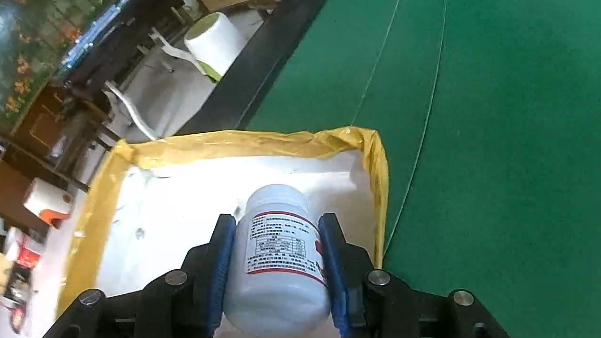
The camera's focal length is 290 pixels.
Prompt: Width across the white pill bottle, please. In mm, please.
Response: Approximately 31mm.

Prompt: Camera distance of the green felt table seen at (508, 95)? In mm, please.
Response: Estimated at 137mm.

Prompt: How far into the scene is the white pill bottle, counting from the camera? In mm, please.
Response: It's about 81mm away.

